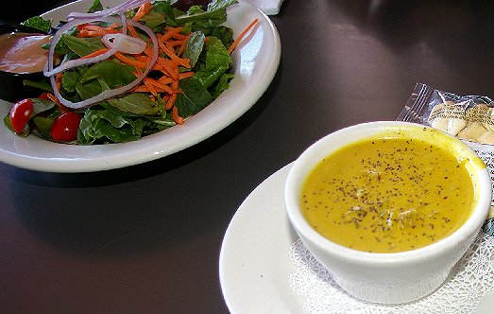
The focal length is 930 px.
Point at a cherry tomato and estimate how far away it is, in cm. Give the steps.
Pixel: (21, 114)
Edge pixels: (14, 130), (27, 99)
Size in pixels = √((27 - 14)² + (130 - 99)²) = 34 px
Real size ≈ 2.3 cm
Depth = focal length × real size / size in pixels = 930 × 2.3 / 34 = 62.9 cm
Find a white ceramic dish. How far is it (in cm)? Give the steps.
Pixel: (393, 265)
Edge pixels: (287, 180), (465, 252)
Size in pixels = √((465 - 287)² + (252 - 180)²) = 192 px
Real size ≈ 9.2 cm
Depth = focal length × real size / size in pixels = 930 × 9.2 / 192 = 44.6 cm
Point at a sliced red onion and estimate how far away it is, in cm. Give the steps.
Pixel: (115, 90)
Edge pixels: (67, 107), (158, 45)
Size in pixels = √((158 - 67)² + (107 - 45)²) = 110 px
Real size ≈ 7.4 cm
Depth = focal length × real size / size in pixels = 930 × 7.4 / 110 = 62.6 cm
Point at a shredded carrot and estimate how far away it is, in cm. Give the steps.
Pixel: (242, 35)
Edge pixels: (229, 53), (256, 19)
Size in pixels = √((256 - 229)² + (53 - 19)²) = 43 px
Real size ≈ 3.2 cm
Depth = focal length × real size / size in pixels = 930 × 3.2 / 43 = 69.2 cm
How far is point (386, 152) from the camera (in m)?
0.48
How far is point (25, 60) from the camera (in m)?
0.68
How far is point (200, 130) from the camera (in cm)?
57.4
